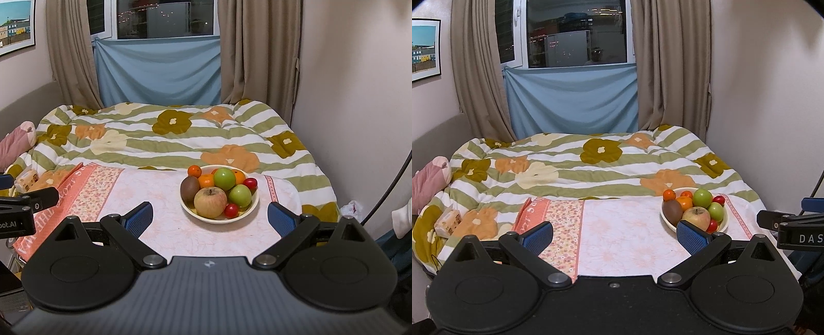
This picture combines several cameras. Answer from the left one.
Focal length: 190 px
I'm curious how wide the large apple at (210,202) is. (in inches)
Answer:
2.9
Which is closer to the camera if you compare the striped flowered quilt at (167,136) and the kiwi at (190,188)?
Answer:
kiwi
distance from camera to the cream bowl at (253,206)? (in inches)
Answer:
16.7
